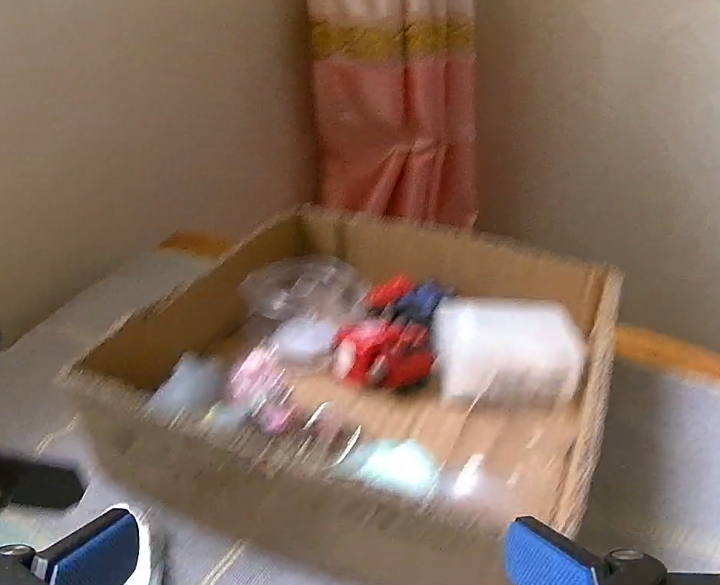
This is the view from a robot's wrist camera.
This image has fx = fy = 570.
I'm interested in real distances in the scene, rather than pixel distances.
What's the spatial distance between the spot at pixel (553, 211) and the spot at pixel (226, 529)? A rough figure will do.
My estimate is 97 cm.
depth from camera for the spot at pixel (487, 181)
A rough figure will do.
I'd say 111 cm.
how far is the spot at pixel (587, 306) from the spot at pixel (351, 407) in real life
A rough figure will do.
Approximately 19 cm.
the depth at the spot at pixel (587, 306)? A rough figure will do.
It's about 39 cm away.
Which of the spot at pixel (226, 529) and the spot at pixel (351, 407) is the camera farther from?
My answer is the spot at pixel (351, 407).
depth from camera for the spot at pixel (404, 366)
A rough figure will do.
34 cm, roughly.
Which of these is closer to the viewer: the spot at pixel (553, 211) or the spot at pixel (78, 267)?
The spot at pixel (78, 267) is closest.
